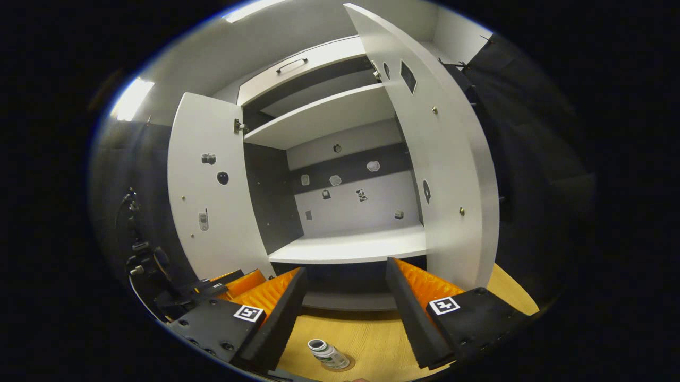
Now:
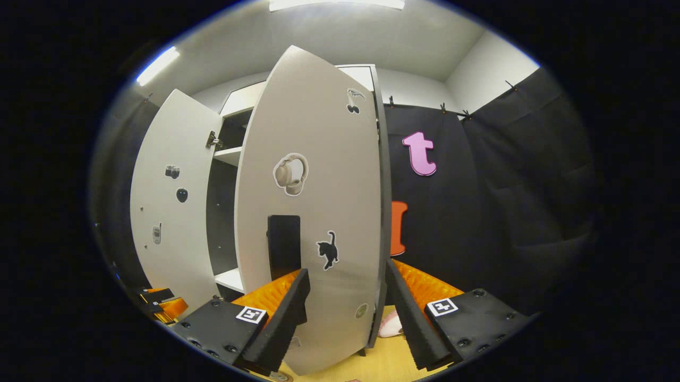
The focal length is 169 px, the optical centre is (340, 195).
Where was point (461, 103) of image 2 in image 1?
[455, 56]
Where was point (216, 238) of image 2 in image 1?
[264, 216]
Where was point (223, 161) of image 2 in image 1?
[253, 143]
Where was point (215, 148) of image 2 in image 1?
[243, 133]
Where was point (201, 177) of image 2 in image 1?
[237, 159]
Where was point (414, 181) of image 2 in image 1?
hidden
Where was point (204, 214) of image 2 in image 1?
[247, 193]
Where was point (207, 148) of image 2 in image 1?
[236, 133]
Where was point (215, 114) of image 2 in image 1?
[233, 105]
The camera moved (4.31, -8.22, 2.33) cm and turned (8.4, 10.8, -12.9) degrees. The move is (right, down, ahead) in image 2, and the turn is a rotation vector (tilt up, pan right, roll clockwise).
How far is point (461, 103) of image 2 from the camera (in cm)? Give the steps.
Same point in image 1: (455, 56)
Lens distortion: too large to triangulate
Depth by eye ≈ 127.7 cm
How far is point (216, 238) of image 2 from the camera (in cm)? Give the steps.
Same point in image 1: (264, 216)
Lens distortion: too large to triangulate
Depth by eye ≈ 44.0 cm
